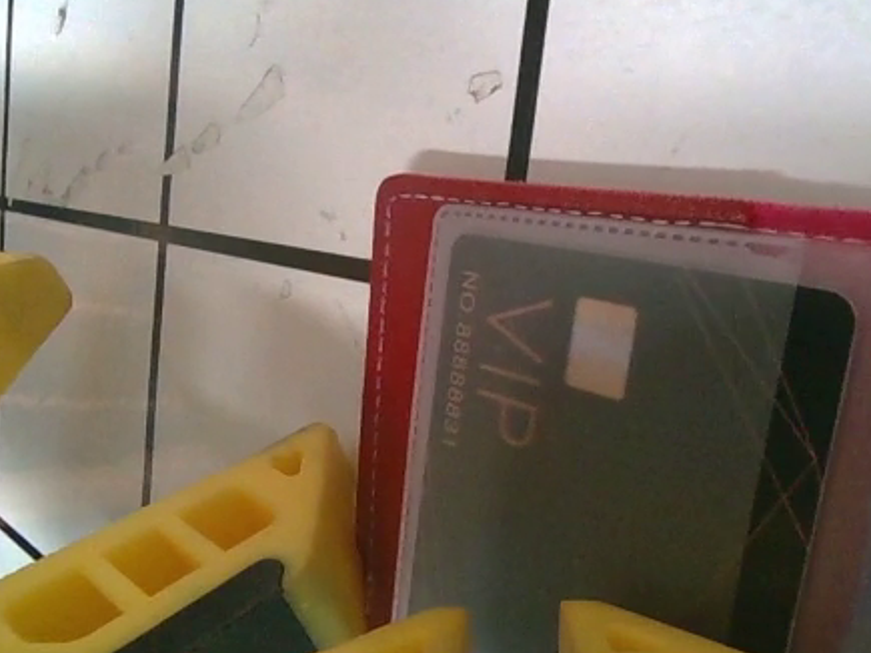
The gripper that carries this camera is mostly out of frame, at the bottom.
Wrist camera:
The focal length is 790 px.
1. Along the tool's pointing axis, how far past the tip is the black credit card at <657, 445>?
0.8 centimetres
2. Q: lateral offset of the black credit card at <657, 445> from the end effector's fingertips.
Right: 1.6 centimetres
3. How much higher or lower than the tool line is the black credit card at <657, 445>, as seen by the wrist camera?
Up: 2.3 centimetres
